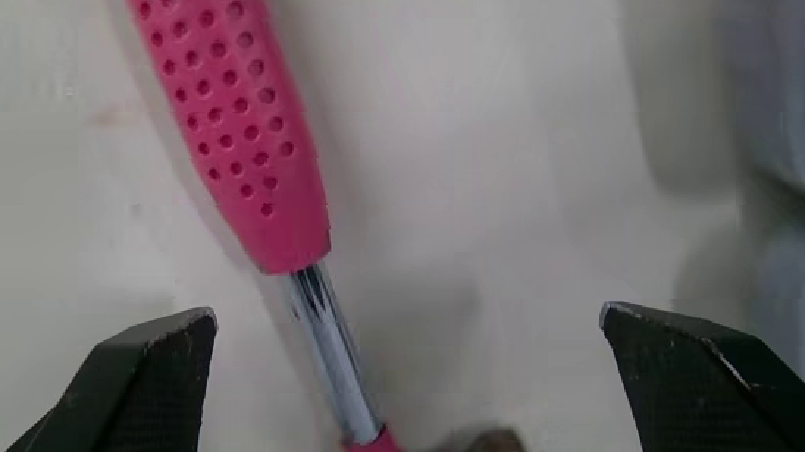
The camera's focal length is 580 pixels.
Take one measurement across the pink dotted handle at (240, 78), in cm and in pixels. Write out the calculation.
Actual size ≈ 2.0 cm
Opposite edges: (172, 107), (282, 61)
Size in pixels = √((282 − 172)² + (107 − 61)²) = 119 px
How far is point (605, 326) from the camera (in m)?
0.101
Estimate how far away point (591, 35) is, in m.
0.102
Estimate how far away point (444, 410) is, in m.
0.128
